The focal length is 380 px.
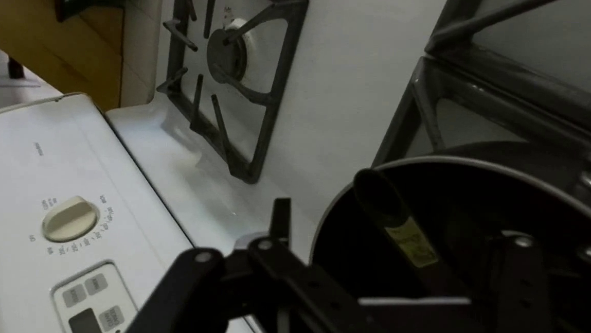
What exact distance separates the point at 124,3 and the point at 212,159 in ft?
1.114

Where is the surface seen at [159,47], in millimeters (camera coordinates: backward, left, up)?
(-600, 215, 188)

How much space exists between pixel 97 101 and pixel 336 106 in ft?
1.819

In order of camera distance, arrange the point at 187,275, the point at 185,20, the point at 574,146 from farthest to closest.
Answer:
1. the point at 185,20
2. the point at 574,146
3. the point at 187,275

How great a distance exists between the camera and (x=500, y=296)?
0.291 feet

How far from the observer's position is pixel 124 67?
710 millimetres

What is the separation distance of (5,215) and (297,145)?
1.004 ft

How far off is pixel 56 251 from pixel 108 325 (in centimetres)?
9.9

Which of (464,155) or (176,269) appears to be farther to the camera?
(464,155)

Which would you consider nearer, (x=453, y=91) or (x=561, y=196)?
(x=561, y=196)

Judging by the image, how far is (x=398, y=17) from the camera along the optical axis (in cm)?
29.3

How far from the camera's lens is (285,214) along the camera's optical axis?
0.143 meters

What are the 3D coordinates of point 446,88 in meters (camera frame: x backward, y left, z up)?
(-0.267, -0.107, 0.056)

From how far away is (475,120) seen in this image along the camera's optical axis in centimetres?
26.1

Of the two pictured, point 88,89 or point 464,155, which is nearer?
point 464,155

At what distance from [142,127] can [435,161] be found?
21.31 inches

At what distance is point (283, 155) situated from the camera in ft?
1.384

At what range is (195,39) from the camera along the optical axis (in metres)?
0.506

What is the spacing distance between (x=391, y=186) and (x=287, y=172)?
0.808 ft

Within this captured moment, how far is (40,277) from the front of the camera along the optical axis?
1.115 feet

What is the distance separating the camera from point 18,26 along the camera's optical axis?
0.575 m

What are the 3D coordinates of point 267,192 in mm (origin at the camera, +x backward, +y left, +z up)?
(-457, 34, -32)

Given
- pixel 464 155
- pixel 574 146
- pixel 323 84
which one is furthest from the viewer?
pixel 323 84
